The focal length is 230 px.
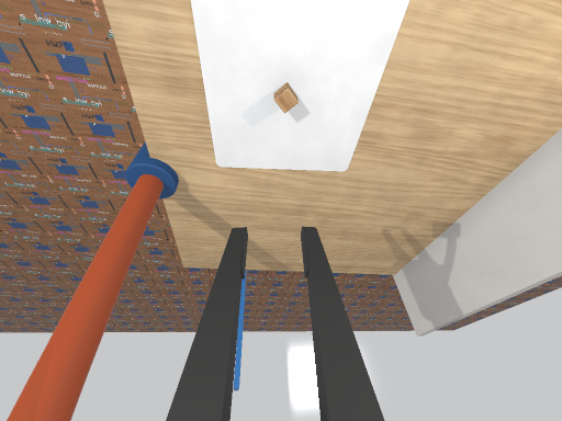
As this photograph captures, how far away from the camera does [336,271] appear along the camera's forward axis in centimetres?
79.4

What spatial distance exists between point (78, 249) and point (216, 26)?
98.93 inches

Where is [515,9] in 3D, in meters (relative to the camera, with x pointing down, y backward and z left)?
(-0.253, -0.287, -0.294)

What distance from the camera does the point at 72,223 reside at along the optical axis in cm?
176.4

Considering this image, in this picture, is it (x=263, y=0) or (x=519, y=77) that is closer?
(x=263, y=0)

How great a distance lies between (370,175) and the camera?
1.571ft

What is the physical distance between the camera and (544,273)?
0.424 m

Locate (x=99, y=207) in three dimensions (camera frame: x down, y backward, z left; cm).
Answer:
(-2.0, -165.5, 131.7)

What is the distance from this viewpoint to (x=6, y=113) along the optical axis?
44.77 inches

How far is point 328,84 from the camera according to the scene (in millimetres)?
341

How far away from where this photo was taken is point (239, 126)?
0.383 meters

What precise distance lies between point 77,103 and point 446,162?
1.546 meters

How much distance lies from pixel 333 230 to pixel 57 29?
132.2 centimetres

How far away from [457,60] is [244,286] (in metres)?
1.716

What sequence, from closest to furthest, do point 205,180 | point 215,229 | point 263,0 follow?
1. point 263,0
2. point 205,180
3. point 215,229

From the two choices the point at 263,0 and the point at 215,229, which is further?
the point at 215,229

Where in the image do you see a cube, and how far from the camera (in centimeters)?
(285,98), 32.7 centimeters

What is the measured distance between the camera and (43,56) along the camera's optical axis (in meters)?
0.971
